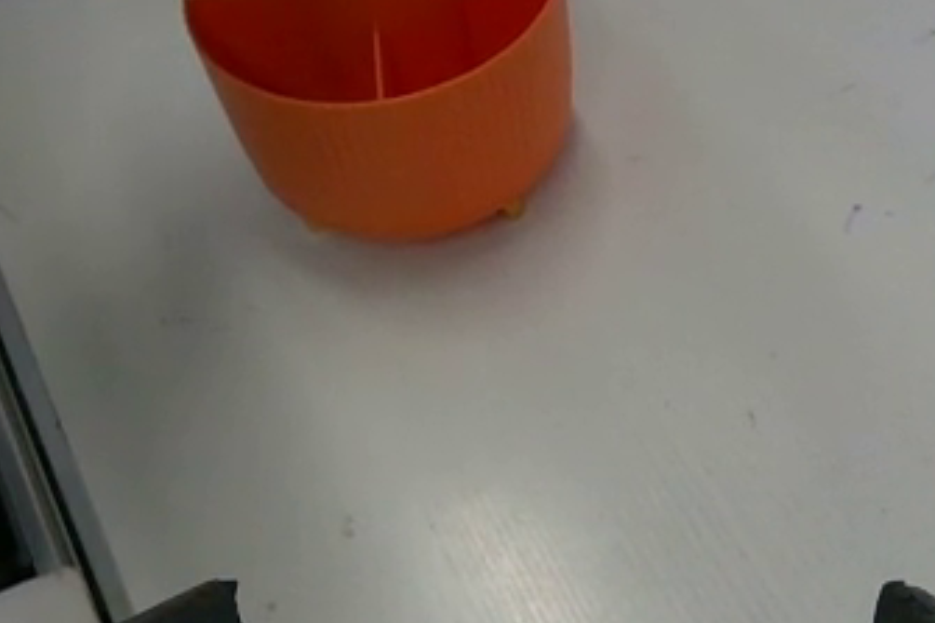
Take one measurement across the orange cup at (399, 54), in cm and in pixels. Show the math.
True size ≈ 13.3 cm
Edges: (223, 102), (565, 10)
Apparent size = sqrt((565 - 223)^2 + (102 - 10)^2) = 354 px
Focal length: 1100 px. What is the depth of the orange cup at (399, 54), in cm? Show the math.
Depth = focal length * true size / apparent size = 1100 * 13.3 / 354 = 41.3 cm
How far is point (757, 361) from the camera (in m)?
0.438
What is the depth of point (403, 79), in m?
0.428
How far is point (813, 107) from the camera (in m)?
0.501
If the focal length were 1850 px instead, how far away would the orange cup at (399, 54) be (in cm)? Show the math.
Depth = focal length * true size / apparent size = 1850 * 13.3 / 354 = 69.5 cm
